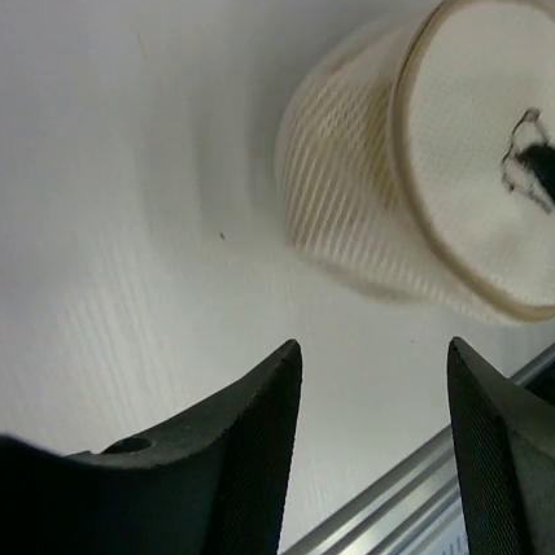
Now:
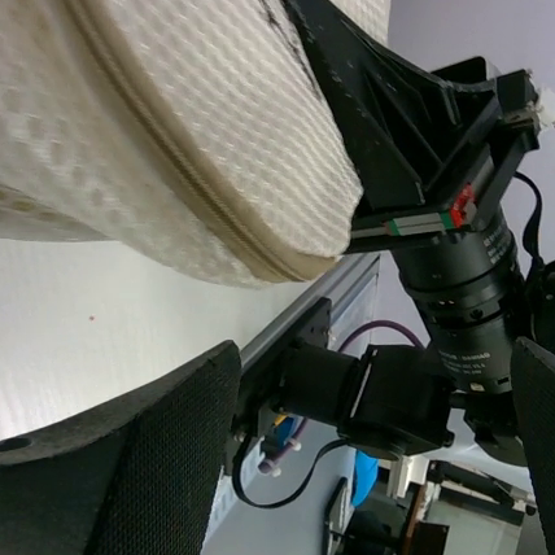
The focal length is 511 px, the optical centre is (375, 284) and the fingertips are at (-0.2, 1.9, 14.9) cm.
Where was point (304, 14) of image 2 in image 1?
[537, 164]
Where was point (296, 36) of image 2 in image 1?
[532, 181]
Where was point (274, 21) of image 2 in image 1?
[514, 187]
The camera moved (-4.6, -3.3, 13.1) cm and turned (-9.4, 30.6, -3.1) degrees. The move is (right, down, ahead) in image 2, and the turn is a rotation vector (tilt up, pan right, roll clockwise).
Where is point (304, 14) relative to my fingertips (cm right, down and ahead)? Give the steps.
Same point in image 1: (537, 164)
Lens distortion: small
Corrected for the turn = (537, 164) rotated by (9.4, -30.6, 3.1) degrees = (266, 76)
Disparity in y = 76 - 14 = 62 px
Pixels from centre = 76 - 284 = -208 px
Depth = (focal length × move down - pixels from centre × move ahead) / disparity = (511 × (-3.3) - (-208) × 13.1) / 62 = (-1686.3 - (-2724.8)) / 62 = 1038.5 / 62 = 16.8 cm
Right of the camera = (x - centre x) × depth / focal length = (304 - 375) × 16.8 / 511 = -2.3 cm
Down from the camera = (y - centre y) × depth / focal length = (14 - 284) × 16.8 / 511 = -8.9 cm
From the fingertips = (right, down, depth) - fingertips = (-2.3, -8.9, 16.8) - (-0.2, 1.9, 14.9) = (-2.1, -10.8, 1.9) cm
Would closing now pinch that exact spot? no
